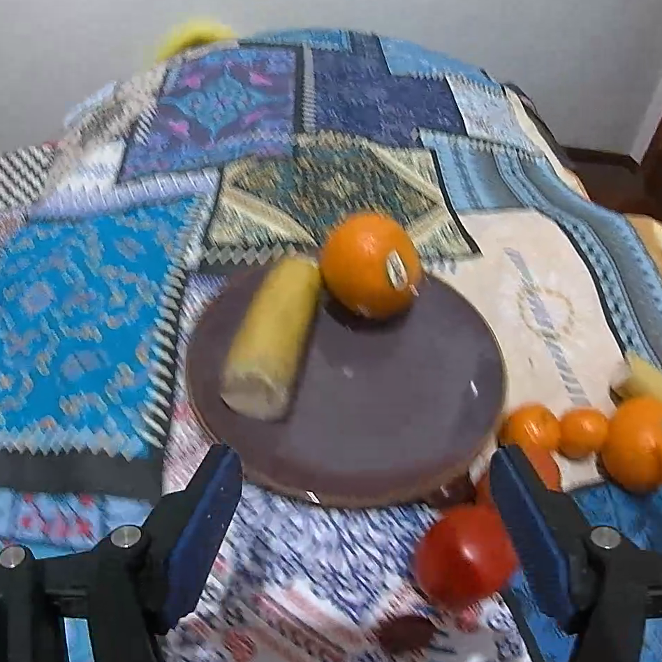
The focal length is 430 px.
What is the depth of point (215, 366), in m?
0.238
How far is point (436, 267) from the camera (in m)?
0.364
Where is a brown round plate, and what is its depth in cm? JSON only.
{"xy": [367, 406], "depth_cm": 25.0}
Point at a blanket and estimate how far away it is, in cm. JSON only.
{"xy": [88, 322], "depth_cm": 26.1}
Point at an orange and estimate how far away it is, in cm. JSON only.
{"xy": [371, 267], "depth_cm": 25.9}
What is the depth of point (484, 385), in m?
0.257
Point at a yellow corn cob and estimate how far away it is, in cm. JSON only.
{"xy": [273, 340], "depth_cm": 22.9}
